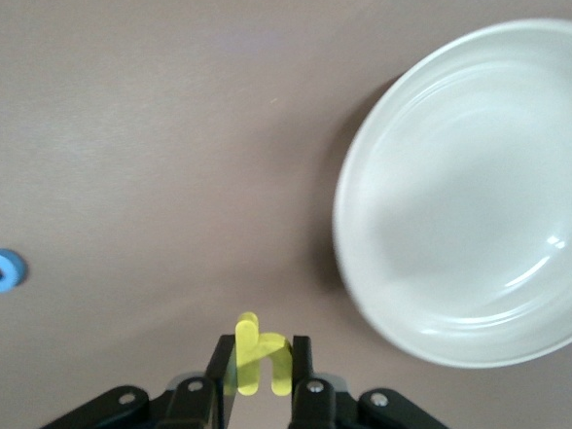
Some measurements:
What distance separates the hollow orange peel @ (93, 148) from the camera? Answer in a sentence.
I can't tell, because I don't see any hollow orange peel.

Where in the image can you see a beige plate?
(483, 192)

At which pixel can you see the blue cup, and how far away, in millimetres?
I can't tell, because I don't see any blue cup.

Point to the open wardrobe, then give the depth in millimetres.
I'd need a view that shows the open wardrobe, and this one doesn't.

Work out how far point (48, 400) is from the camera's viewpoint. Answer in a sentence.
That's 253 millimetres.

